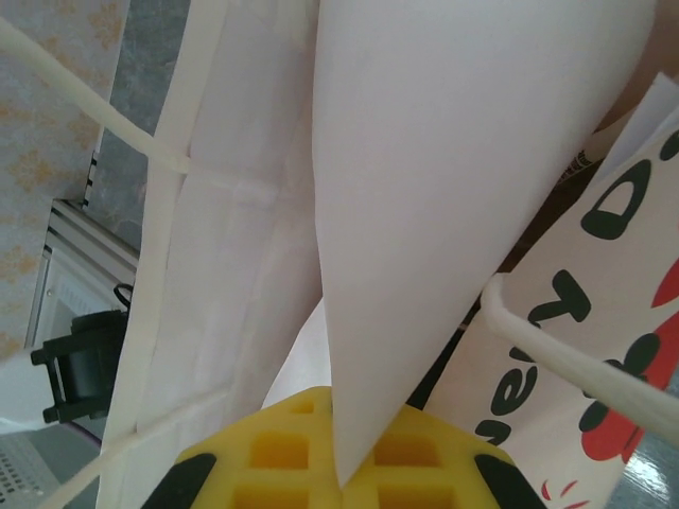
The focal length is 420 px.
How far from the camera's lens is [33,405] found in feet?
1.049

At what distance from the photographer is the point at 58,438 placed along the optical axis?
0.614 m

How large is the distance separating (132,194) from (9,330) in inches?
12.72

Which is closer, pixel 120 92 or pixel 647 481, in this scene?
pixel 647 481

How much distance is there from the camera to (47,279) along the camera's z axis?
611 millimetres

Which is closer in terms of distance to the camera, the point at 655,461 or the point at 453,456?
the point at 453,456

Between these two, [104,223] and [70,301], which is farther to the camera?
[70,301]

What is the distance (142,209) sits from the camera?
50.1cm

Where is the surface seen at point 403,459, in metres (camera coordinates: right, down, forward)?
(0.010, 0.036, 0.071)

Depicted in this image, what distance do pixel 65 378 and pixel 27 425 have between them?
0.132ft

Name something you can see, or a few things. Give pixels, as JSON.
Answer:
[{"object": "bag", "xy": [456, 159]}]

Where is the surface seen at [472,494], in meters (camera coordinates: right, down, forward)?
(0.017, 0.032, 0.054)

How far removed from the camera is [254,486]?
58 millimetres

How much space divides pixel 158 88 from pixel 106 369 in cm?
31.5

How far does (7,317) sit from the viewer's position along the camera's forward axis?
1.994 feet

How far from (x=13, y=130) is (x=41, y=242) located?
16.6cm

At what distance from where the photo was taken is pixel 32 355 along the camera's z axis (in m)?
0.325

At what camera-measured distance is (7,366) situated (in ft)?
1.044
